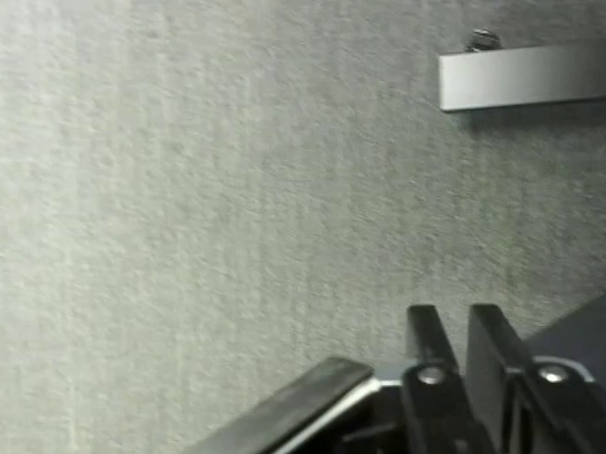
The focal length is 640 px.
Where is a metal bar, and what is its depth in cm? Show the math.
Position in the image: (549, 75)
Endpoints: (553, 45), (559, 103)
Size in the image = √((559 − 553)² + (103 − 45)²) = 58 px
Real size ≈ 7.0 cm
Distance = focal length × real size ÷ size in the image = 640 × 7.0 ÷ 58 = 77.2 cm
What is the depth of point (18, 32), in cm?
111.6
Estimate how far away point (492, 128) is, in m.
0.885
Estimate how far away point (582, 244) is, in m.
0.865
